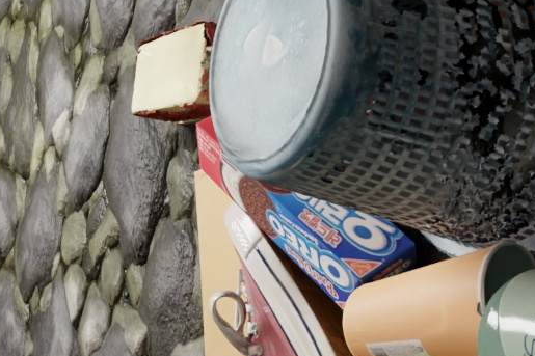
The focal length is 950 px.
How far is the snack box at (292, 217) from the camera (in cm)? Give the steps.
Edges: (209, 117), (376, 281)
Physical span: about 18.2 cm
Apparent span = sqrt((376 - 209)^2 + (281 - 117)^2) = 234 px
Depth = focal length * physical span / apparent span = 950 * 18.2 / 234 = 73.9 cm
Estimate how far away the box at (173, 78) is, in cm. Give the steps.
Edges: (190, 25), (190, 123)
Physical span: about 10.1 cm
Apparent span = 123 - 25 = 98 px
Depth = focal length * physical span / apparent span = 950 * 10.1 / 98 = 97.9 cm
